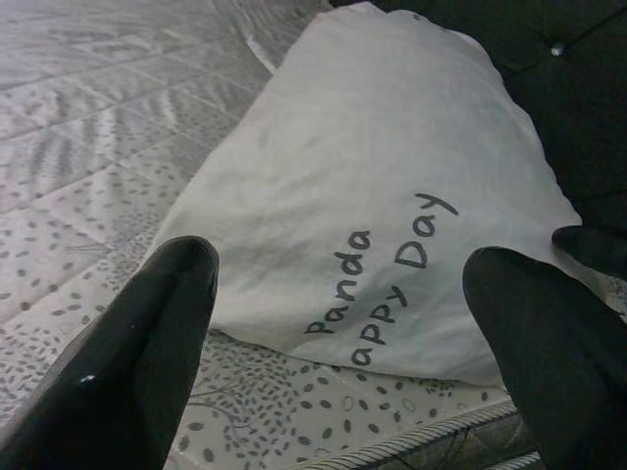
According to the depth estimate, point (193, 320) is 8.5 centimetres from the camera.
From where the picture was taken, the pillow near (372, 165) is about 30.2 centimetres away.
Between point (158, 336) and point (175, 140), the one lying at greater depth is point (175, 140).
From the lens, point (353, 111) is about 33.6 centimetres away.
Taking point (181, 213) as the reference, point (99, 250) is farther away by 5.2 centimetres.
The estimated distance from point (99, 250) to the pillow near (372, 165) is 24.5 centimetres.
